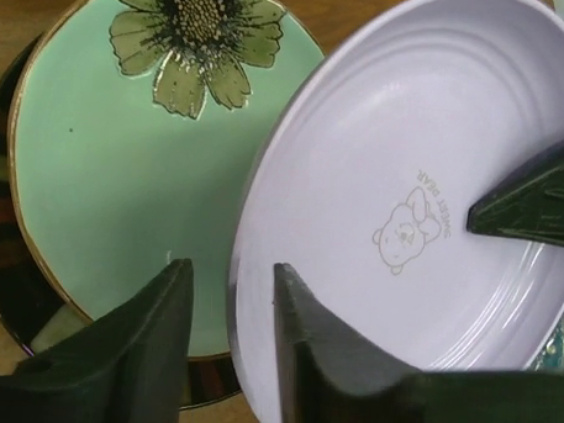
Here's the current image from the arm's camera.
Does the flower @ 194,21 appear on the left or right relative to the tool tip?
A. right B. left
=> B
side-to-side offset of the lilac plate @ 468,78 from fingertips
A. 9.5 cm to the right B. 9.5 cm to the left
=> A
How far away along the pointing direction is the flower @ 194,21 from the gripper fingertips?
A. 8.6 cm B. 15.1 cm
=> B
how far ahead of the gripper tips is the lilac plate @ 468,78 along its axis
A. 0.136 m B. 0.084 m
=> B
